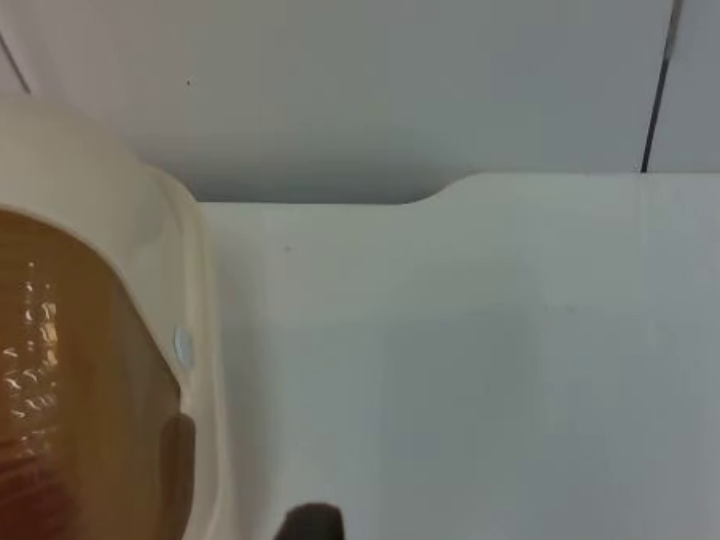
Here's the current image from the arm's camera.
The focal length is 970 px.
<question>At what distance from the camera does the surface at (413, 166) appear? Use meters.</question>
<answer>0.668 m</answer>
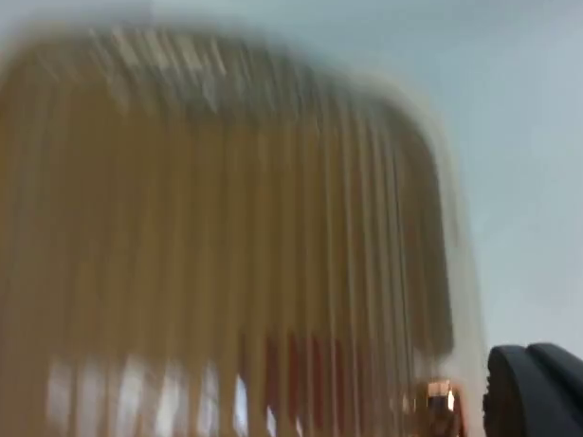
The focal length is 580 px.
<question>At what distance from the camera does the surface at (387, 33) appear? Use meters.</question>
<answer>0.440 m</answer>
